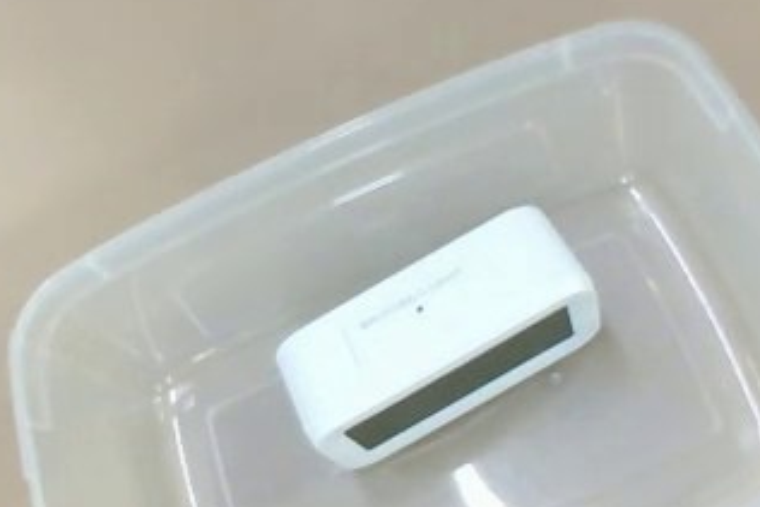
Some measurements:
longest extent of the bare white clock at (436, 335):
13.1 centimeters.
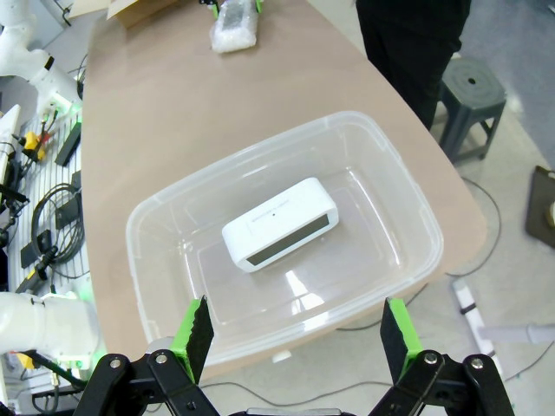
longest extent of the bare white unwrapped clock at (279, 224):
13.3 centimeters.
